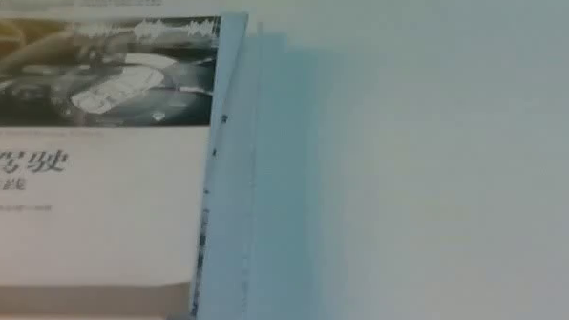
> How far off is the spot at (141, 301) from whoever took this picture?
25.0 centimetres
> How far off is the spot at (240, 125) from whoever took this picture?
35.6 centimetres
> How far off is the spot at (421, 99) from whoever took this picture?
39.5 centimetres
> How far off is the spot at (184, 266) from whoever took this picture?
25.7 centimetres
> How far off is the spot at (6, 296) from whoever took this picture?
25.1 centimetres
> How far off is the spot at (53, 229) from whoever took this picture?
27.2 centimetres
